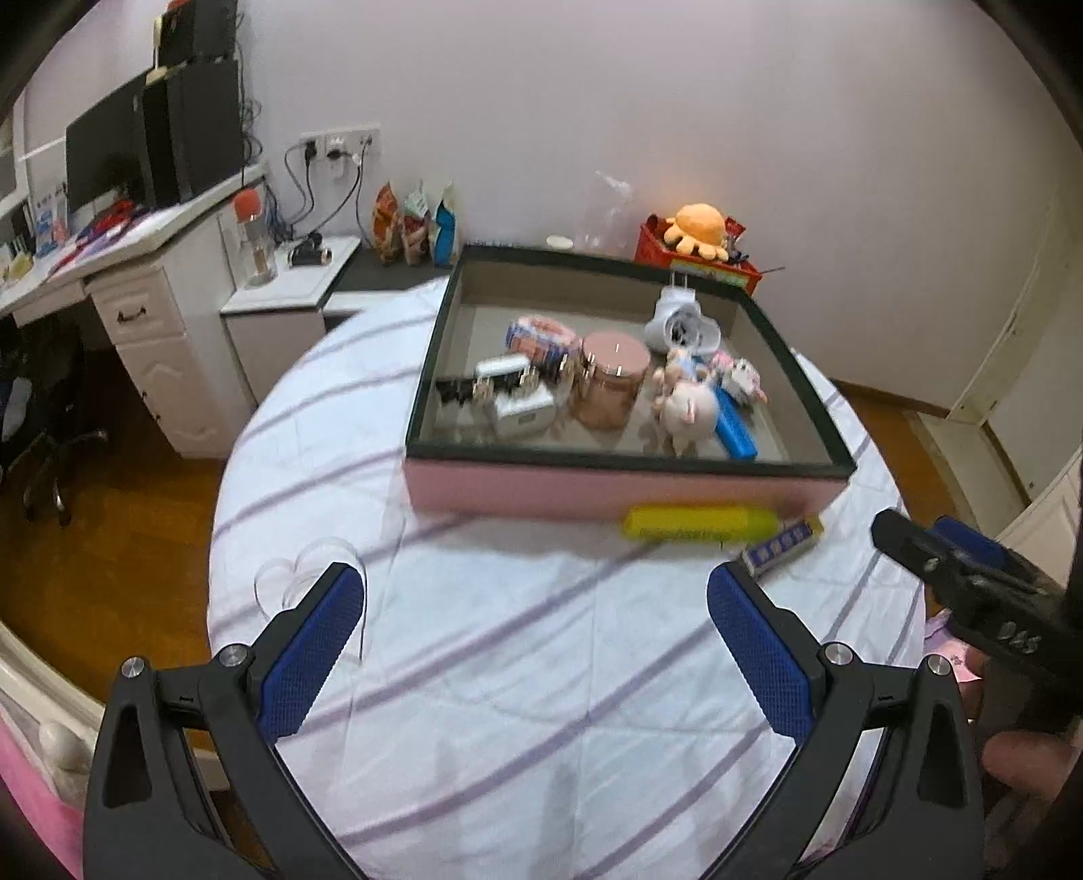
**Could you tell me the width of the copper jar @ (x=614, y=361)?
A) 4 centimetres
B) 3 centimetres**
A

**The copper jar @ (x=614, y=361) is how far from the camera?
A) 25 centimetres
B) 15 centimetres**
A

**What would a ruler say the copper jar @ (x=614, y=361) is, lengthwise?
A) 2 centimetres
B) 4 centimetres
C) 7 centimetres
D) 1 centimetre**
C

